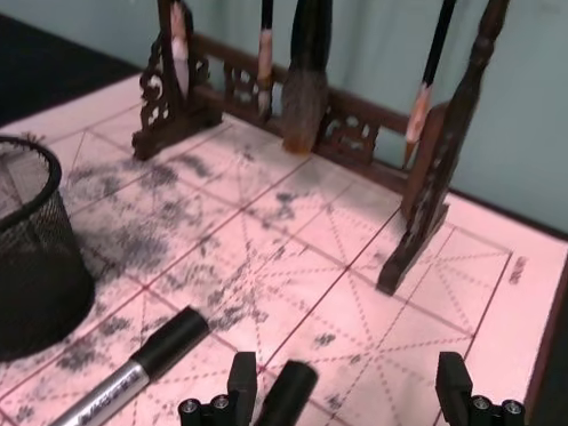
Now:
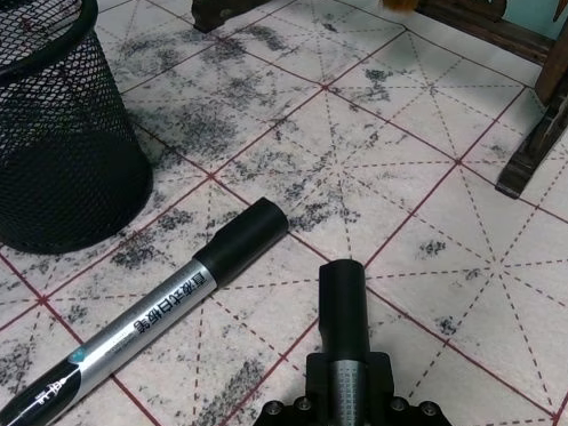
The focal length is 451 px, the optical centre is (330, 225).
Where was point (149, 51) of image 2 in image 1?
[93, 178]
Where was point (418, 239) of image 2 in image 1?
[314, 333]
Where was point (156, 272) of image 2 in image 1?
[96, 372]
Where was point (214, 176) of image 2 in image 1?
[148, 287]
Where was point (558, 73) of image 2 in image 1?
[410, 204]
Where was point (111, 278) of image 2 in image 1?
[56, 379]
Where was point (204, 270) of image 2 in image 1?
[138, 368]
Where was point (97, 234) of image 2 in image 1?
[45, 342]
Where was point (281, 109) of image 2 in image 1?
[206, 228]
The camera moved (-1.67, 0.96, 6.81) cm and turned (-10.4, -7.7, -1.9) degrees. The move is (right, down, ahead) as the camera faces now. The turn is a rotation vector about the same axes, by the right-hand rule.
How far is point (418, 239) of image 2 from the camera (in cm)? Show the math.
In image 1: (314, 333)
Lens distortion: small
With the camera's turn undone = (314, 333) rotated by (10.4, 7.7, 1.9) degrees = (372, 250)
Parallax in x = 372 - 418 = -46 px
Pixels from centre = 372 - 330 = 42 px
Depth = (focal length * move right - pixels from centre * move ahead) / parallax = (451 * (-1.67) - 42 * 6.81) / (-46) = (-753.17 - 286.02) / (-46) = -1039.19 / (-46) = 22.6 cm
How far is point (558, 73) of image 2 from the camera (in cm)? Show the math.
In image 1: (410, 204)
Lens distortion: small
With the camera's turn undone = (410, 204) rotated by (10.4, 7.7, 1.9) degrees = (480, 122)
Parallax in x = 480 - 558 = -78 px
Pixels from centre = 480 - 330 = 150 px
Depth = (focal length * move right - pixels from centre * move ahead) / parallax = (451 * (-1.67) - 150 * 6.81) / (-78) = (-753.17 - 1021.5) / (-78) = -1774.67 / (-78) = 22.8 cm
